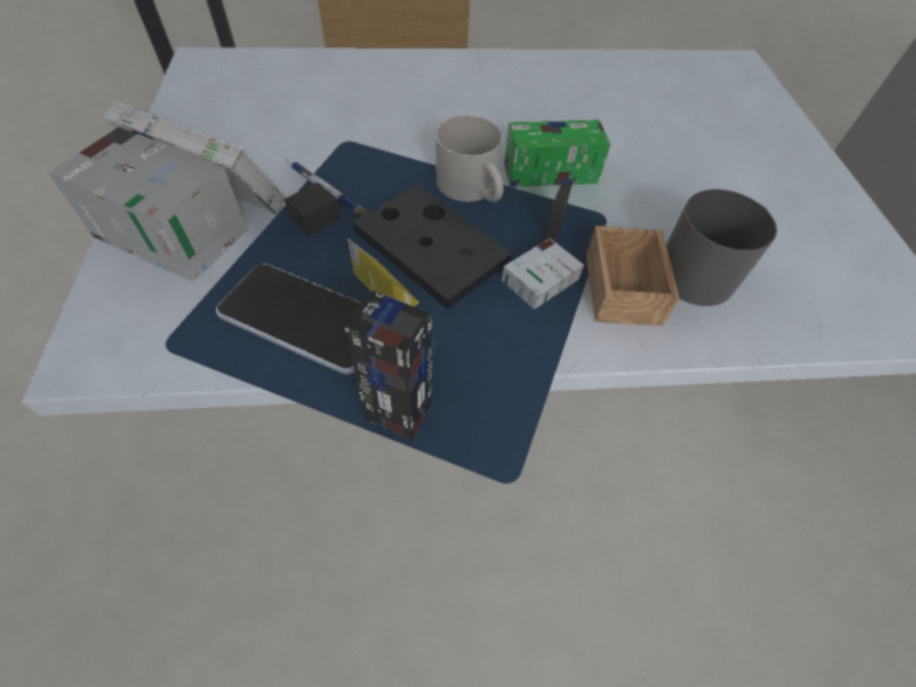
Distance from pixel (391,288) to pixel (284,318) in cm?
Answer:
11
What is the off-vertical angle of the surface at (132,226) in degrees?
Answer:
0
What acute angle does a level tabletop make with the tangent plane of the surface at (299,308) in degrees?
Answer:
0
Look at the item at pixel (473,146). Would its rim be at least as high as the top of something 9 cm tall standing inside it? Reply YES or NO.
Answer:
NO.
